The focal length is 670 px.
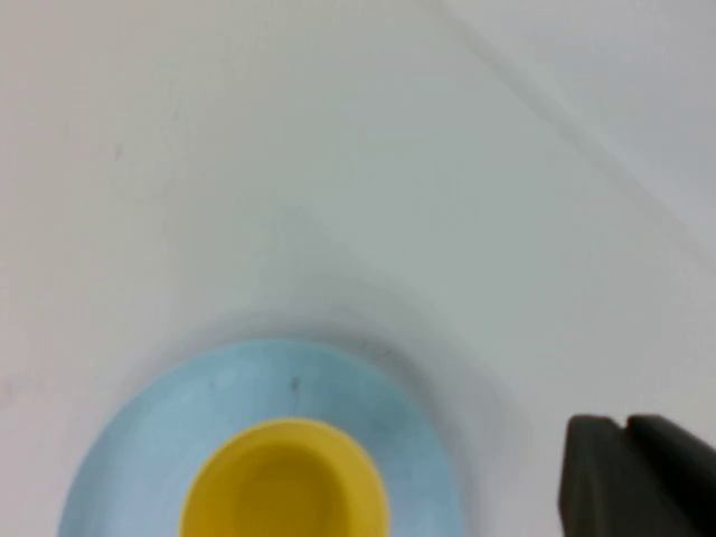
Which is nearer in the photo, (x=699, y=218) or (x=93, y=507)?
(x=93, y=507)

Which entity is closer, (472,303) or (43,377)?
(43,377)

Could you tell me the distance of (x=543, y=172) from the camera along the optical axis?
386 millimetres

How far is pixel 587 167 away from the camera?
38.8cm

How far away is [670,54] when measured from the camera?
1.208 feet

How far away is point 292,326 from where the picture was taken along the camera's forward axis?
337mm

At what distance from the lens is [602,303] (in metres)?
0.373

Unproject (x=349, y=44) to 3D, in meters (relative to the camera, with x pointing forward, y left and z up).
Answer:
(0.371, 0.000, 0.127)

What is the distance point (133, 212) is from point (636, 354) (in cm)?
27.6

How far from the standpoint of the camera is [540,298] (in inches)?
14.55

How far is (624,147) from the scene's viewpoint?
0.369 m

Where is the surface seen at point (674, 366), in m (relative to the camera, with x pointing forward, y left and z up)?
(0.372, -0.177, -0.049)

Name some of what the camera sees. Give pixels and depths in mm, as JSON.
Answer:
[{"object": "plate", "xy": [147, 446], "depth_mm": 325}, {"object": "cup", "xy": [284, 481], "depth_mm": 325}]

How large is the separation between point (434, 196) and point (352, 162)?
5.0 cm

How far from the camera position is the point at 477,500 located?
342 mm

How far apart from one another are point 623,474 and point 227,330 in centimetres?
25.9

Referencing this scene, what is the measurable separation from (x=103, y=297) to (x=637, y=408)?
0.924 ft
